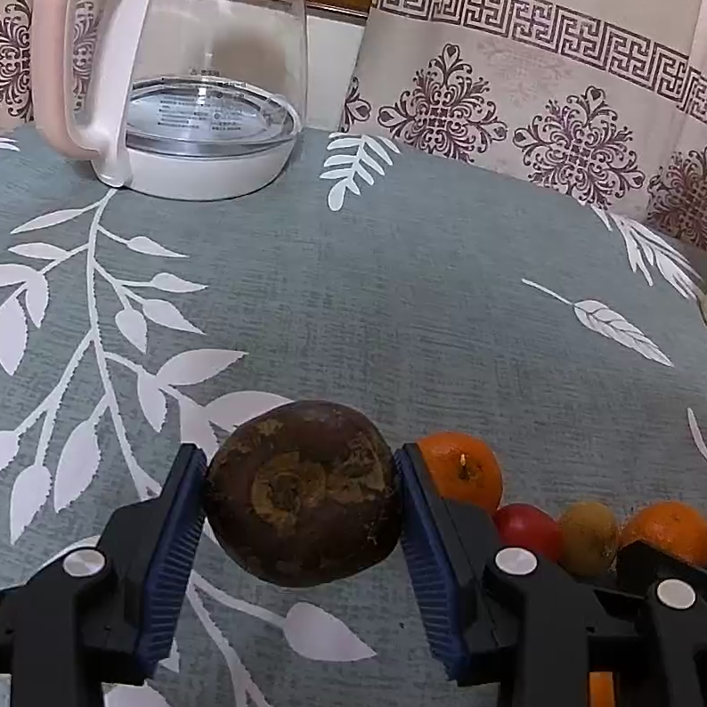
Input: To bring the red fruit located at (521,524) toward the dark brown round fruit located at (303,492), should the gripper drag it leftward in the image?
Output: yes
Input: If the camera moved only as far as the dark brown round fruit located at (303,492) is away, would it still fall short of the red fruit located at (521,524)?
Output: yes
Input: Imagine looking back at the camera from the far side of the scene. Would the red fruit located at (521,524) be on your right or left compared to the dark brown round fruit located at (303,492)?
Output: left
